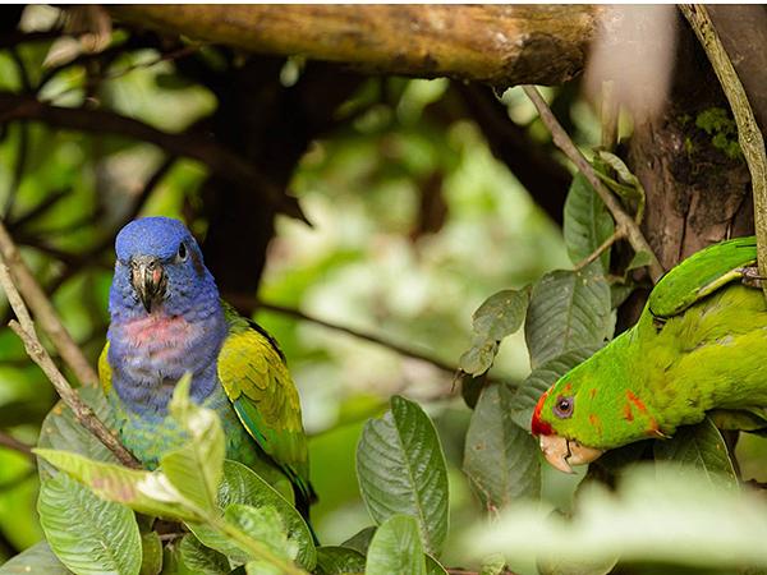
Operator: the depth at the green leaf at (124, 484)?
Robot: About 0.738 m.
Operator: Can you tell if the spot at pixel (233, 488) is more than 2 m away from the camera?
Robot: No
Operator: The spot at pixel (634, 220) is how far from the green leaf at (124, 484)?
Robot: Just about 0.447 m.
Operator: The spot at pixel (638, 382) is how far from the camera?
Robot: It's roughly 0.997 m from the lens.
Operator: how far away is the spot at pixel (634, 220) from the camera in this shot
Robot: The spot at pixel (634, 220) sits about 1.051 m away.
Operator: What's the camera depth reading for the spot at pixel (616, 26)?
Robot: 0.997 m from the camera.
